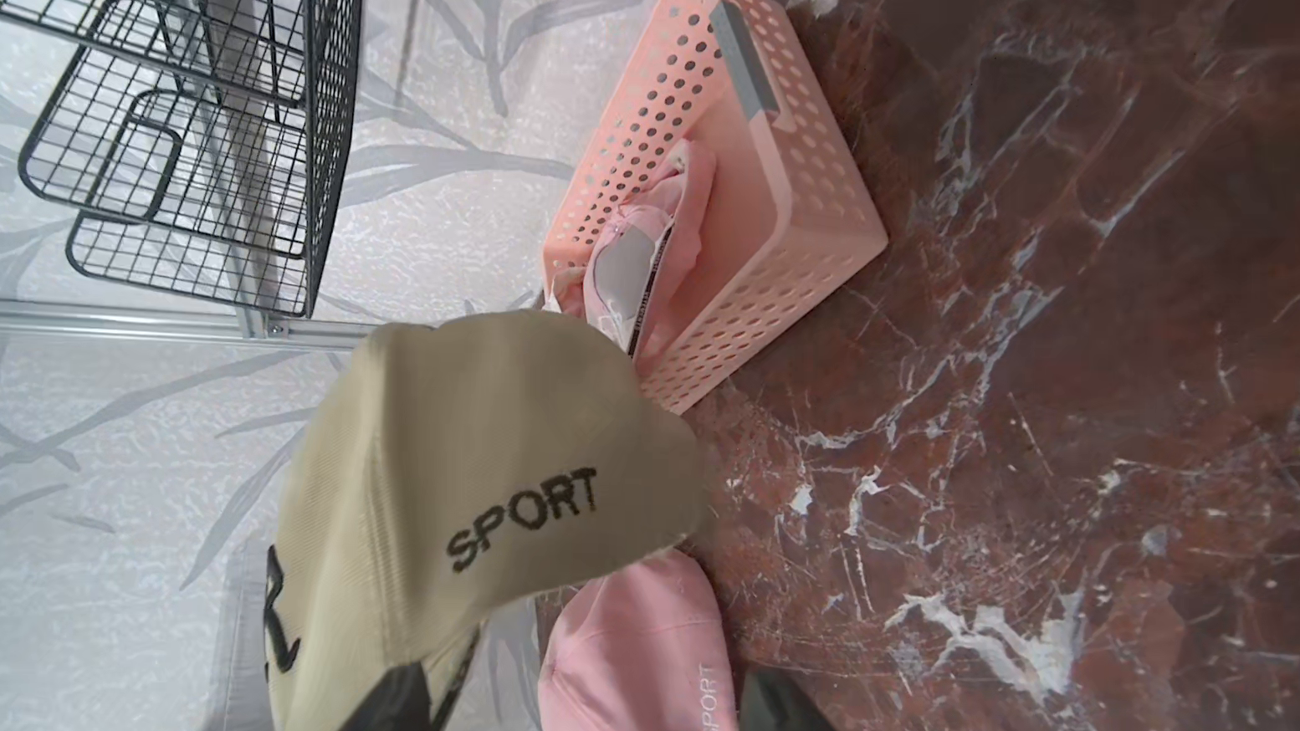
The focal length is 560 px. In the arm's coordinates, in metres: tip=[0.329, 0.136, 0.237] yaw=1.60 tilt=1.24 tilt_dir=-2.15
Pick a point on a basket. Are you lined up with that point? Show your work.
Basket: at (769, 286)
Where the gripper would land if lowered straight down: (1243, 572)
Offset right in the picture: about -0.152 m
Offset up in the picture: about 0.115 m
Picture right, in the arm's axes = (cos(yaw), sin(yaw)) = (cos(1.60), sin(1.60)) = (-0.029, 1.000)
Picture up, in the arm's axes = (-sin(yaw), cos(yaw)) = (-1.000, -0.029)
Move = offset right * picture right + offset up * picture up = -0.152 * (-0.029, 1.000) + 0.115 * (-1.000, -0.029) = (-0.111, -0.155) m
Target = tip + move = (0.329, 0.136) + (-0.111, -0.155) = (0.218, -0.019) m
Length of the move = sqrt((-0.111)^2 + (-0.155)^2) = 0.191 m
Lined up (within 0.02 m)? 0.191 >= 0.02, so no
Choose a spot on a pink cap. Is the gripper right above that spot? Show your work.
Pink cap: at (635, 683)
Where the gripper would land if lowered straight down: (1243, 572)
Offset right in the picture: about -0.273 m
Offset up in the picture: about -0.121 m
Picture right, in the arm's axes = (cos(yaw), sin(yaw)) = (cos(1.60), sin(1.60)) = (-0.029, 1.000)
Picture up, in the arm's axes = (-sin(yaw), cos(yaw)) = (-1.000, -0.029)
Move = offset right * picture right + offset up * picture up = -0.273 * (-0.029, 1.000) + (-0.121) * (-1.000, -0.029) = (0.129, -0.269) m
Target = tip + move = (0.329, 0.136) + (0.129, -0.269) = (0.458, -0.133) m
Length of the move = sqrt(0.129^2 + (-0.269)^2) = 0.298 m
Lined up (within 0.02 m)? 0.298 >= 0.02, so no
